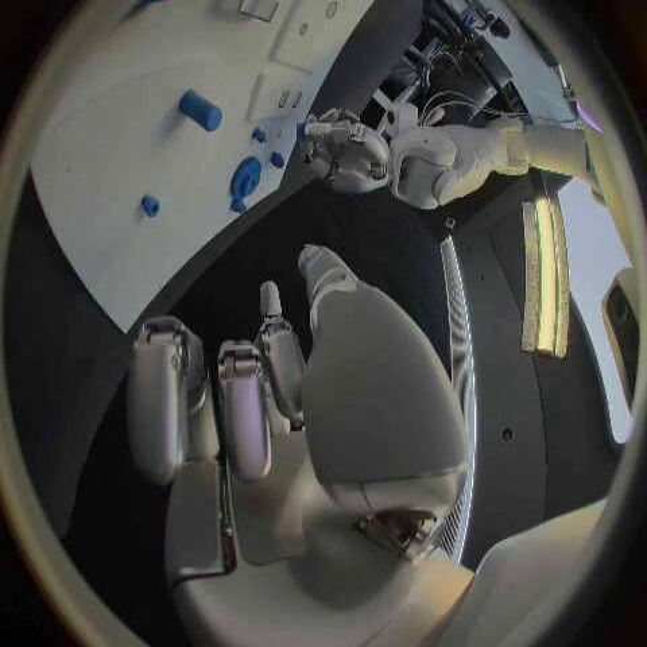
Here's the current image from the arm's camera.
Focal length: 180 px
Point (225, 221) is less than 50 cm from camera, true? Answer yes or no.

Yes

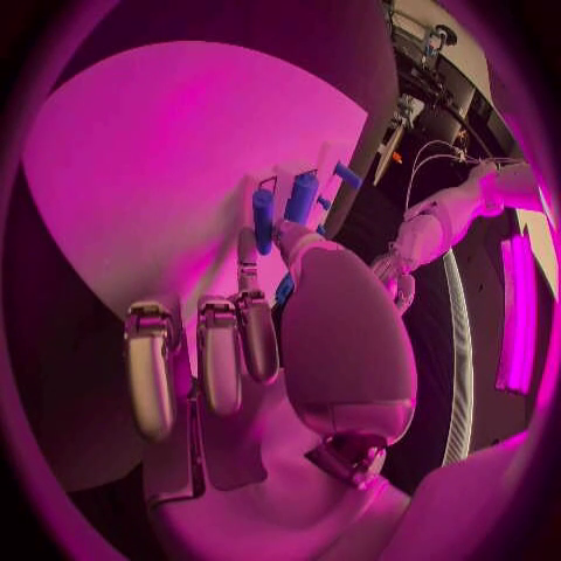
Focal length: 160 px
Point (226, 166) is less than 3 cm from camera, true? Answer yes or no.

No

